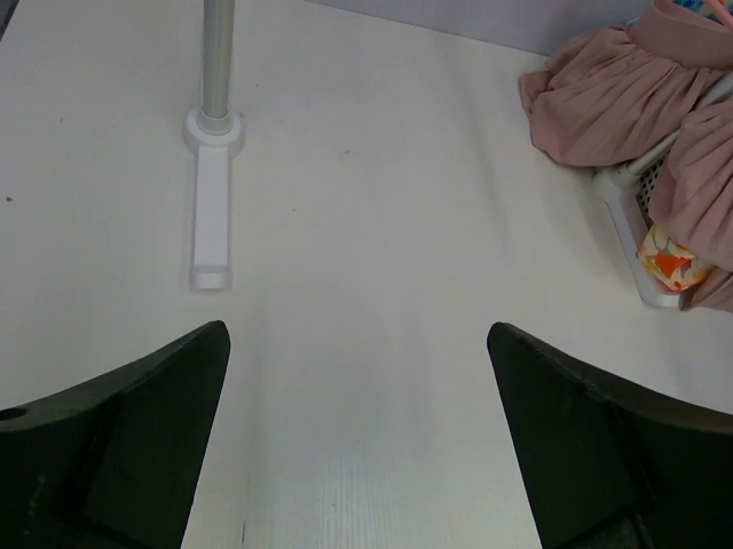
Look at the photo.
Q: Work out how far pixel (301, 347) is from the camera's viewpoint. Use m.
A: 0.411 metres
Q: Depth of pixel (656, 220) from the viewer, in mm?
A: 506 millimetres
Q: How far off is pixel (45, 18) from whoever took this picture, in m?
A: 0.496 metres
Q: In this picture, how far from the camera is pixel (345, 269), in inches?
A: 18.0 inches
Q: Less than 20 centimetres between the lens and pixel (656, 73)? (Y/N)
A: N
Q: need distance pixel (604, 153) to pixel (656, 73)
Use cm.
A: 10.2 centimetres
